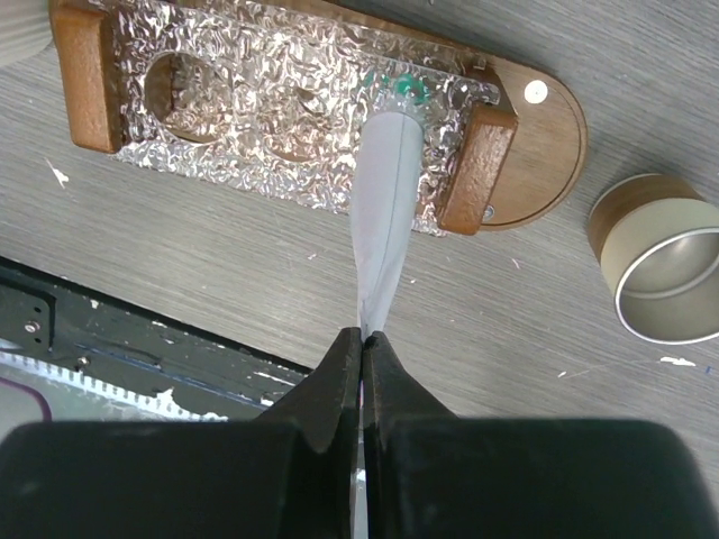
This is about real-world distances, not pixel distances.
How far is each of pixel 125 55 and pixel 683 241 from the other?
0.343m

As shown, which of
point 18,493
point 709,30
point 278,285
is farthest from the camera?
point 278,285

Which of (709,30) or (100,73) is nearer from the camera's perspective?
(100,73)

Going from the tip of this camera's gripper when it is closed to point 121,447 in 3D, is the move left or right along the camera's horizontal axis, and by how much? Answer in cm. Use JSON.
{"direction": "left", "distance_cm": 1.6}

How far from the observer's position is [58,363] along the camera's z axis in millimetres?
473

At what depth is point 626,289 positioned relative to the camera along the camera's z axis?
309 mm

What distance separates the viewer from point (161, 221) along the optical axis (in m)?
0.370

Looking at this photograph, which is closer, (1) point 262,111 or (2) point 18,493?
(2) point 18,493

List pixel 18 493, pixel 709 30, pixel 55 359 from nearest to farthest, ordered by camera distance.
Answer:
1. pixel 18 493
2. pixel 709 30
3. pixel 55 359

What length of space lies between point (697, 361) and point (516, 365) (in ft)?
0.474

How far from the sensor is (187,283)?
402mm

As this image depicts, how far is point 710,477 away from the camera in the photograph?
470 mm

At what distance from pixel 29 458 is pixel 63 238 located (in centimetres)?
41.9

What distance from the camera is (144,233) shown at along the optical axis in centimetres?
37.8

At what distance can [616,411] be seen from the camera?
1.415ft

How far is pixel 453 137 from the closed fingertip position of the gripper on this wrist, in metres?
0.104

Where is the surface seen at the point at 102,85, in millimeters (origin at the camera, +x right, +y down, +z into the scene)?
(-108, -77, 206)

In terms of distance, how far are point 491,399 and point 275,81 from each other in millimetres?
342

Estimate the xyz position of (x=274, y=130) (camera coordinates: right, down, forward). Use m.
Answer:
(-0.038, -0.063, 0.222)

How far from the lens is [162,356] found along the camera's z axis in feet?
1.497

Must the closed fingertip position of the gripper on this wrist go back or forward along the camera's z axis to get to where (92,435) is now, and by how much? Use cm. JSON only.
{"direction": "back", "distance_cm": 11.5}

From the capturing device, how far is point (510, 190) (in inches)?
11.62

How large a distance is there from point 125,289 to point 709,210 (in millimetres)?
420

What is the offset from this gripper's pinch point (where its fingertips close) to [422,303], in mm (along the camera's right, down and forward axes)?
(51, 7, 237)

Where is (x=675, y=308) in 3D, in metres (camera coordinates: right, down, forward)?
(0.194, 0.024, 0.292)

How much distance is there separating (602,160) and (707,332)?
120mm

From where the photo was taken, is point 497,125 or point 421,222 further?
point 421,222
